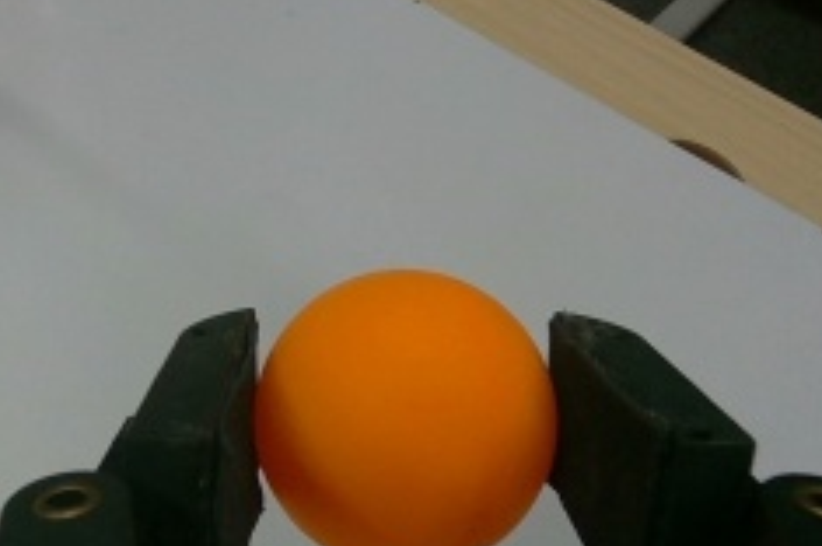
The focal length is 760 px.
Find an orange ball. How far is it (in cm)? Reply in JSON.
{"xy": [411, 421], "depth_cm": 8.1}
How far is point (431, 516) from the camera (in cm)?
8.3
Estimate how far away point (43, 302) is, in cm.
25.2
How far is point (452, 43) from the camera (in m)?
0.334
